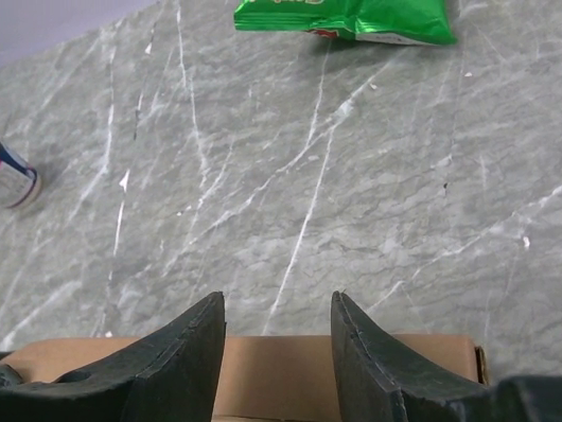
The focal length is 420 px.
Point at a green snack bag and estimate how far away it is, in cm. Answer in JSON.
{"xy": [394, 21], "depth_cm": 33.4}
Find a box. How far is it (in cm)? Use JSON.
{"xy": [277, 394], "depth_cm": 15.7}
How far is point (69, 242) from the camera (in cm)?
41.9
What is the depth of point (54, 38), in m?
0.607
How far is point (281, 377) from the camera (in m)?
0.160
